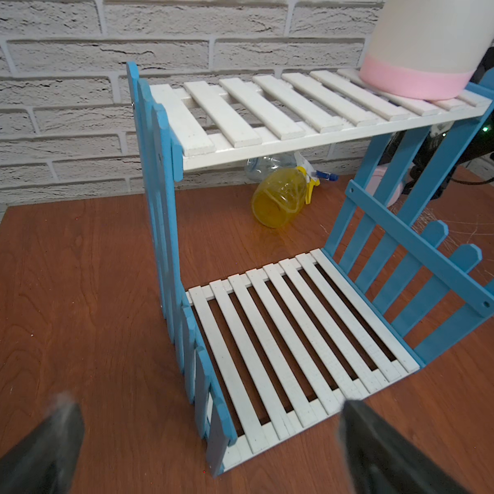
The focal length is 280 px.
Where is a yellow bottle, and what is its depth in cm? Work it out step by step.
Position in the image: (281, 194)
Opposite edges: (256, 218), (307, 172)
Apparent size = sqrt((307 - 256)^2 + (218 - 172)^2) = 69 px
Physical size: about 13.2 cm
Depth = focal length * physical size / apparent size = 280 * 13.2 / 69 = 53.6 cm
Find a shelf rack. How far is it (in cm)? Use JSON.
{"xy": [341, 108], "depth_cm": 20.2}
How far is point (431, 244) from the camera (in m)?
0.312
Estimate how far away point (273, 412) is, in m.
0.313
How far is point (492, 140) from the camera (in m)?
0.396
